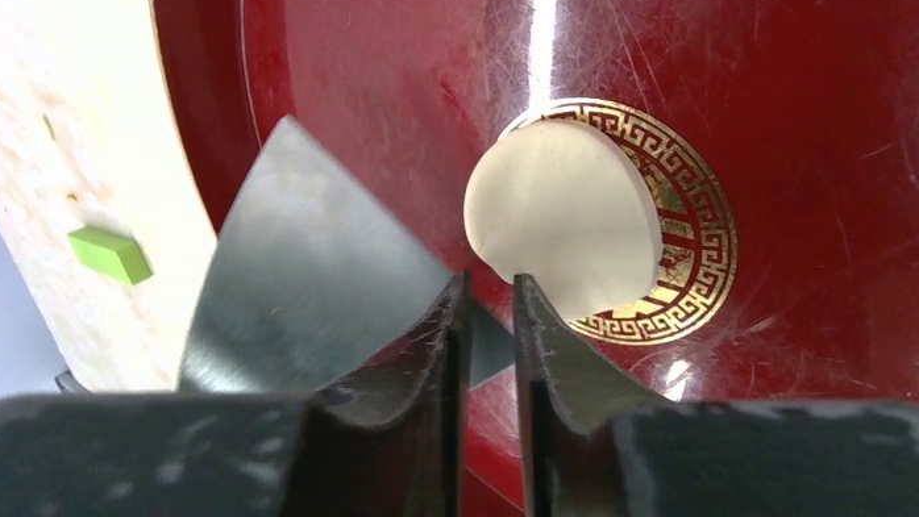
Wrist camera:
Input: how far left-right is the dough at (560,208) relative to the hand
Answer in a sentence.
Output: Measured left/right from the fingertips, the dough at (560,208) sits 1.7 centimetres right.
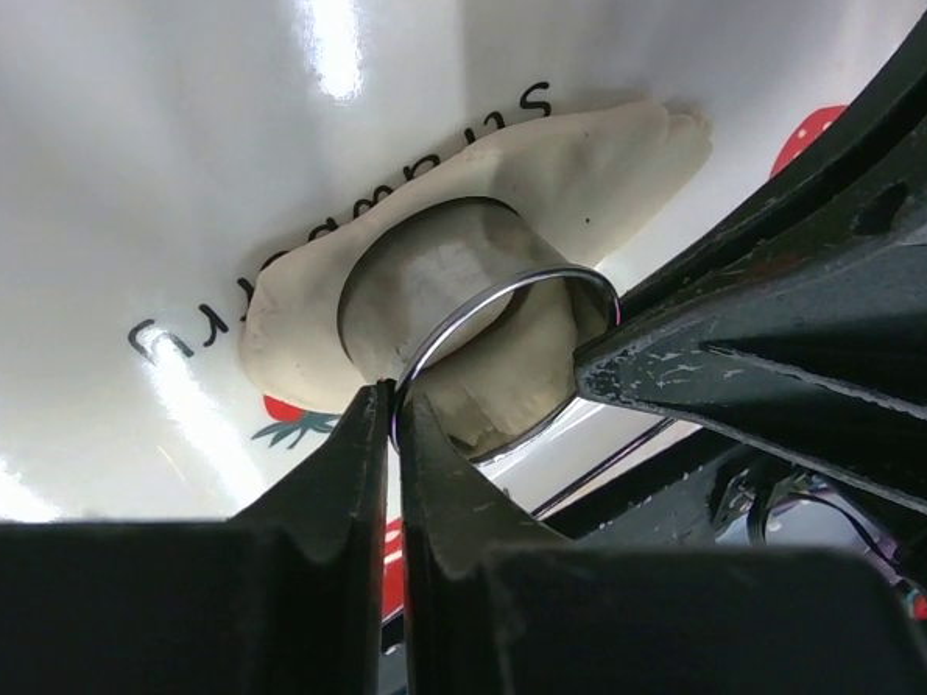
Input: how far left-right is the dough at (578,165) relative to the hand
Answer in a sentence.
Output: Measured left/right from the fingertips, the dough at (578,165) sits 4.5 centimetres right.
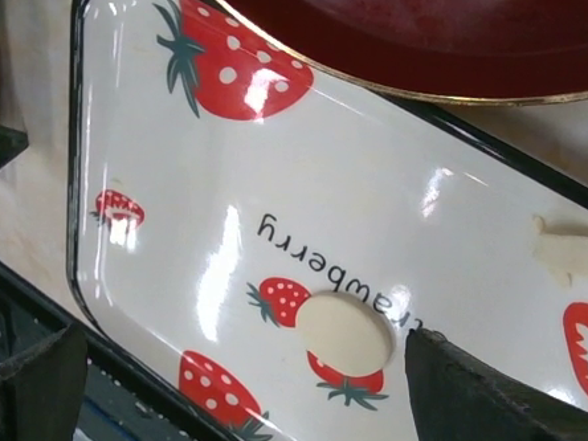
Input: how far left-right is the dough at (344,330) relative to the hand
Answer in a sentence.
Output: Measured left/right from the fingertips, the dough at (344,330) sits 4.7 centimetres right.
